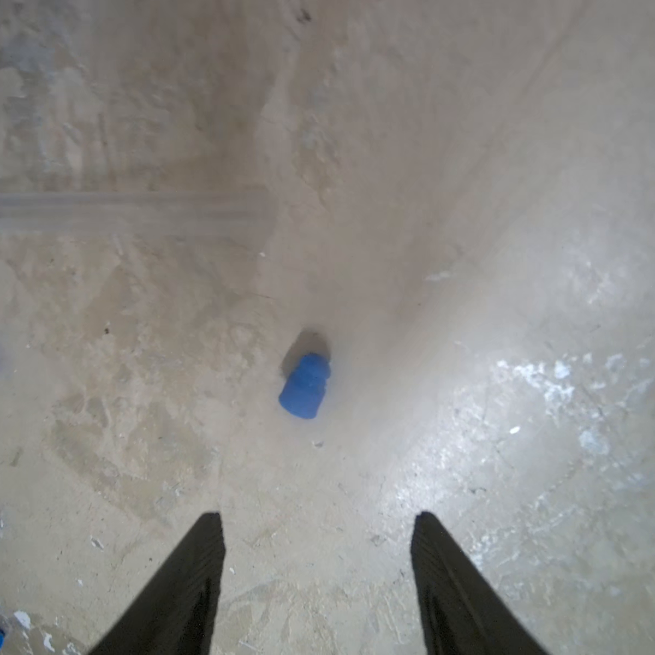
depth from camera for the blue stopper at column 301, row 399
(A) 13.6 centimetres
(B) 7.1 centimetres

(A)

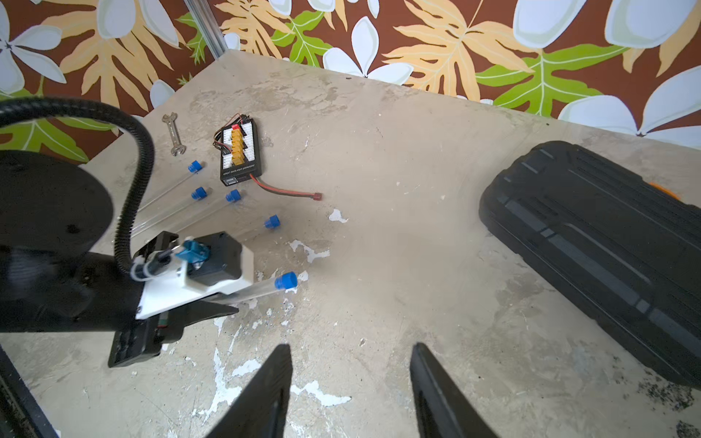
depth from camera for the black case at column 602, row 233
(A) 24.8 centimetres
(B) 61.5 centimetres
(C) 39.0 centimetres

(A)

